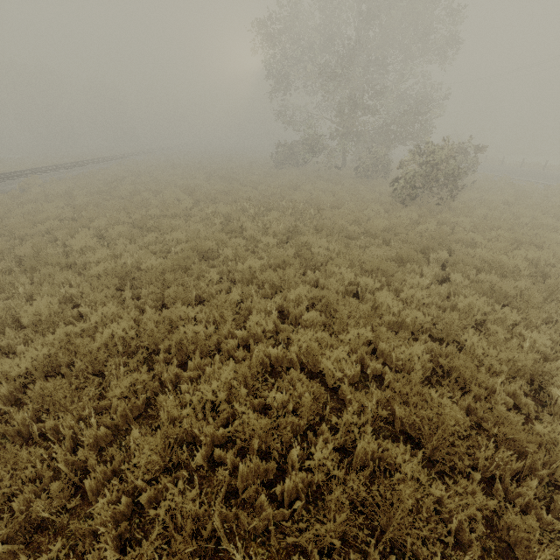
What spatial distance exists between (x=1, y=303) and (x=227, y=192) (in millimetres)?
12215

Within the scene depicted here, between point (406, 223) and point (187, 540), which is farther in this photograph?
point (406, 223)

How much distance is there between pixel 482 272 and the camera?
7.29 meters

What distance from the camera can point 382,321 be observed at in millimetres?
5602

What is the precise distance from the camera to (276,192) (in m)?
16.7

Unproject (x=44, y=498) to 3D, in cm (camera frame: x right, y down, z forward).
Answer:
(-246, 228, 292)

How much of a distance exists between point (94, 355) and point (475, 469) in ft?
17.9

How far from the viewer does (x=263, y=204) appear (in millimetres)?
13781

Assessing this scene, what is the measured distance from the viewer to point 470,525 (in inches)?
110

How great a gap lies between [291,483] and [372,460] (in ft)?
3.50

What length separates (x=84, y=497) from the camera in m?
3.07

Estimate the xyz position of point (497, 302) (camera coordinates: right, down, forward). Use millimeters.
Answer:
(5075, 521, 6535)

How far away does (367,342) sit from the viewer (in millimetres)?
5020

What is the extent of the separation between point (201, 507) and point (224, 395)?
116 centimetres

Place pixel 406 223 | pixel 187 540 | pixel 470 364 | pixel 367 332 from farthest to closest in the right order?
pixel 406 223
pixel 367 332
pixel 470 364
pixel 187 540

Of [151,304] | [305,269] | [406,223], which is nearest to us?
[151,304]

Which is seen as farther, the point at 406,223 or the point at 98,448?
the point at 406,223

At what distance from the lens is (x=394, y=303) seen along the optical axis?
17.9 feet

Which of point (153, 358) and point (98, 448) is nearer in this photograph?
point (98, 448)

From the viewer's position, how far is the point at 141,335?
487 cm

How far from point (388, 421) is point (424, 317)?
2818 millimetres

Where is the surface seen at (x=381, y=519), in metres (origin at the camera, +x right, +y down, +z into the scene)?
(1.01, 2.37, 2.77)
